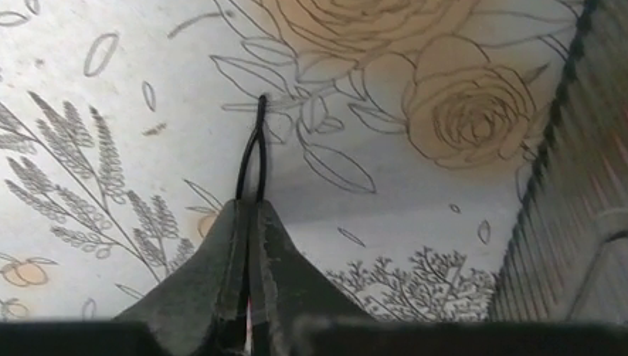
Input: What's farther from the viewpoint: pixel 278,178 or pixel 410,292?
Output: pixel 410,292
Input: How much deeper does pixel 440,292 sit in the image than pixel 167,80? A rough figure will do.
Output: about 0.04 metres
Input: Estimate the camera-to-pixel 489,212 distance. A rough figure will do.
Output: about 0.15 metres
